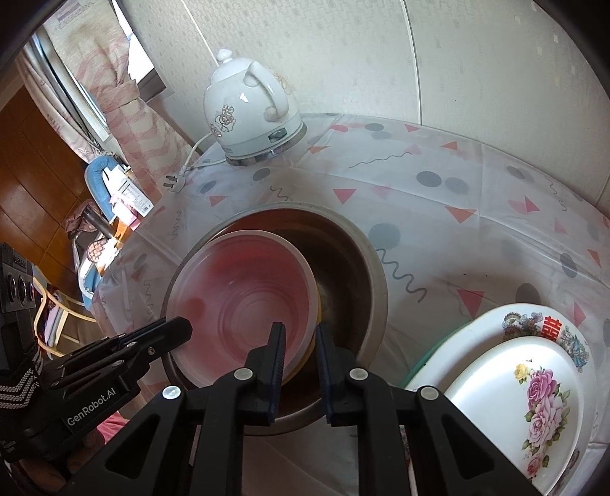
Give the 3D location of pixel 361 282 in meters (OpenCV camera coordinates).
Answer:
(0.039, 0.010, 0.146)

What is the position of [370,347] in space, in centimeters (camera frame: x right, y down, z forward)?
(3.7, 4.3, 11.7)

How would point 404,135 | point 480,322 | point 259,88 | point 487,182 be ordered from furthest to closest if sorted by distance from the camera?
point 404,135 > point 259,88 > point 487,182 > point 480,322

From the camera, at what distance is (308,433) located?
14.0 cm

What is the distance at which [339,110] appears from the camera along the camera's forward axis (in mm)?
358

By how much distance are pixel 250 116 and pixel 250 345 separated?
29.6cm

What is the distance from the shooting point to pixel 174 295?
0.536ft

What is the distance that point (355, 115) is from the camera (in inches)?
13.62

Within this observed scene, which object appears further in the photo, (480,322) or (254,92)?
(254,92)

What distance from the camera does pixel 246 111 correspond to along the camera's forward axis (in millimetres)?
272

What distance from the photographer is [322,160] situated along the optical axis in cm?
29.5

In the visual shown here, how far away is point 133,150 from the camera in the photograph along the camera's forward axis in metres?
0.41

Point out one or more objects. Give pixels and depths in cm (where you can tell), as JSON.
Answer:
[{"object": "white ceramic kettle", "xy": [248, 115], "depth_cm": 27.7}, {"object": "yellow-orange bowl", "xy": [318, 303]}, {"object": "pink translucent bowl", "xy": [244, 290], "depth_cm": 18.9}, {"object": "metal basin", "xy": [365, 244], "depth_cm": 14.8}]

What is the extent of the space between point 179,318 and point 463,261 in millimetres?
234

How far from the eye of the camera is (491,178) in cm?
20.2

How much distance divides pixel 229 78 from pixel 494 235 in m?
0.39

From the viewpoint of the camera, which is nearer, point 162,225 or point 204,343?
point 204,343

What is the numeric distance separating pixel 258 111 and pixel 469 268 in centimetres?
32.2
